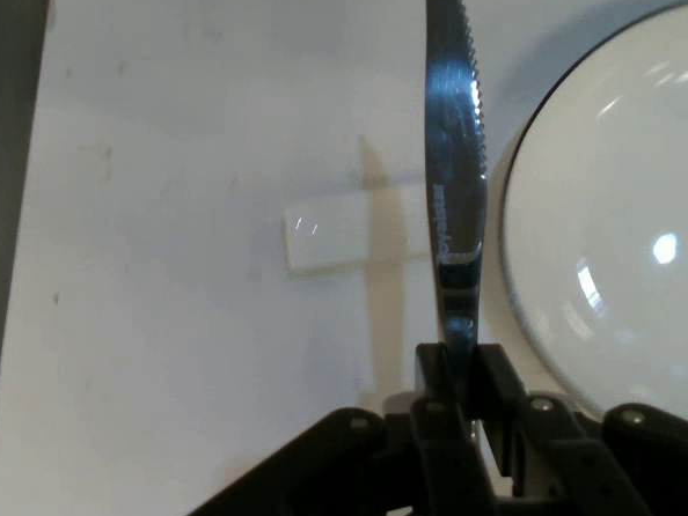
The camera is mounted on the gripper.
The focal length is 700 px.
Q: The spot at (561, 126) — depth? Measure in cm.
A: 30.0 centimeters
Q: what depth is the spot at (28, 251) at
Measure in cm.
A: 36.1 centimeters
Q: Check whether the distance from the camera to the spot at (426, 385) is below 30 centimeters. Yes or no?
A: Yes
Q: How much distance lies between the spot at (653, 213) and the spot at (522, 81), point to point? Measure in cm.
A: 8.5 centimeters
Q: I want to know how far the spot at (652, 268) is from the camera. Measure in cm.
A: 30.7 centimeters
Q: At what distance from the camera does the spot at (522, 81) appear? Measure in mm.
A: 333 millimeters
